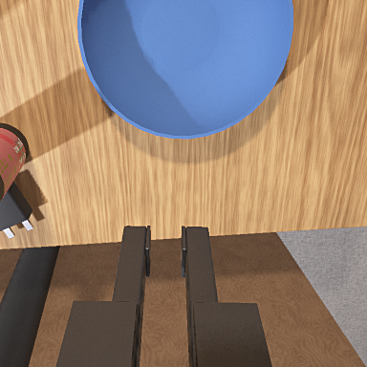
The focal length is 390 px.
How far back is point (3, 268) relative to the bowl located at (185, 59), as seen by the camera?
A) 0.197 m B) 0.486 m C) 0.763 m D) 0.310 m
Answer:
B
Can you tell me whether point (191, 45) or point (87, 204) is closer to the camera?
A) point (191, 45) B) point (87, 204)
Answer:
A
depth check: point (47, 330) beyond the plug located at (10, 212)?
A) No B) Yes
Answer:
B
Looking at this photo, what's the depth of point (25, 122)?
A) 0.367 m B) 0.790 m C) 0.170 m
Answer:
A
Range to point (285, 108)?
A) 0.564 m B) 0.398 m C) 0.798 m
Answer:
B
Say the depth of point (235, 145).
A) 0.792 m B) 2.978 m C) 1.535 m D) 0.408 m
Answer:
D
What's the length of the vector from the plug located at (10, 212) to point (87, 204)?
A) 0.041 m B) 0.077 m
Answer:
B
